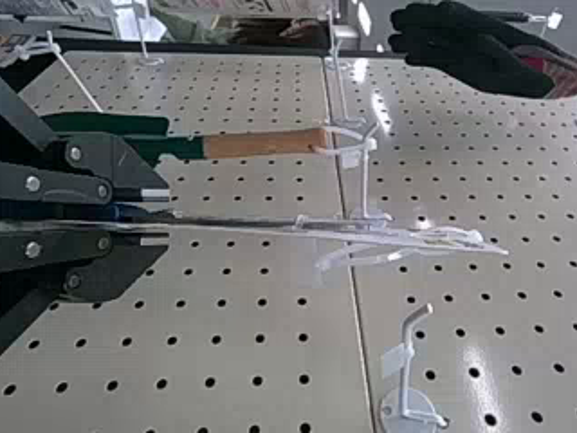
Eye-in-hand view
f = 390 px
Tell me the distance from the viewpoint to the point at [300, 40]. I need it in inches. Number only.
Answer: 26.0
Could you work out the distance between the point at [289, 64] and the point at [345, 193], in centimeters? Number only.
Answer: 33.0
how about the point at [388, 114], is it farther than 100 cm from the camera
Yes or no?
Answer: No
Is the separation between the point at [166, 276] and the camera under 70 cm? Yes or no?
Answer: Yes
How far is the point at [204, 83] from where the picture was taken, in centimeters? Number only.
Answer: 55.8
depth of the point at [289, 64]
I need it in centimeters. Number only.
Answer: 61.7
